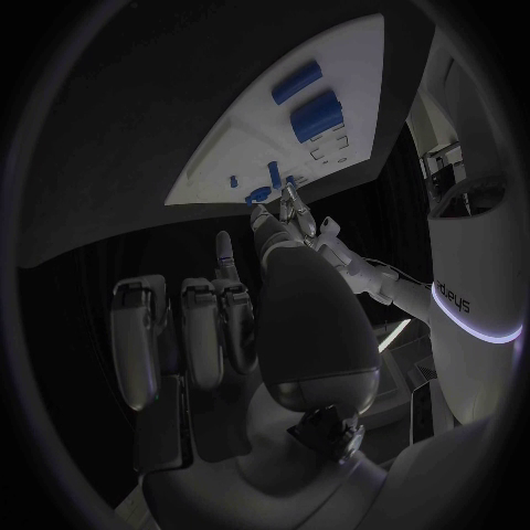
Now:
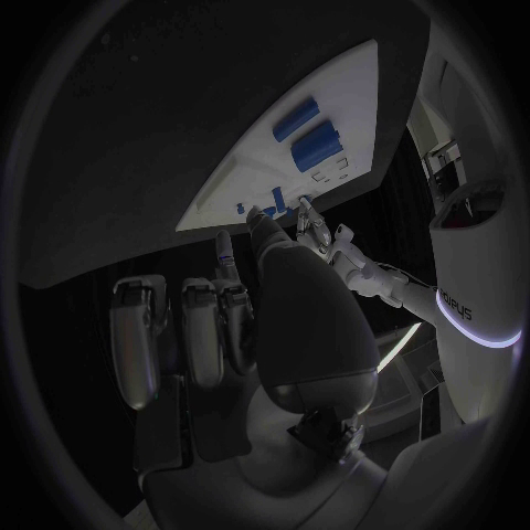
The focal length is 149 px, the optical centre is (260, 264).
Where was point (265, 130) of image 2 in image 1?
[264, 91]
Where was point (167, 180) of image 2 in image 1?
[156, 143]
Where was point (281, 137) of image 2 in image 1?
[280, 99]
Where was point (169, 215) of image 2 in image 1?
[157, 186]
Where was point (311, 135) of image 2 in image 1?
[313, 103]
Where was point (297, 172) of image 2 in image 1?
[295, 144]
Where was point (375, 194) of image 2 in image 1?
[372, 189]
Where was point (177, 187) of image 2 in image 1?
[166, 152]
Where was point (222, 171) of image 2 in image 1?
[215, 135]
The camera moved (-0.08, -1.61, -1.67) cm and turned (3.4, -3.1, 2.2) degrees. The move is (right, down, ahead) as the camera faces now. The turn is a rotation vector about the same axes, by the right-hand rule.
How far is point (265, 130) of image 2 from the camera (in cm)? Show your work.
Match in image 1: (264, 91)
Lens distortion: too large to triangulate
Estimated depth: about 13.2 cm
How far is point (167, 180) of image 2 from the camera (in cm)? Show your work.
Match in image 1: (156, 143)
Lens distortion: too large to triangulate
Estimated depth: about 15.7 cm
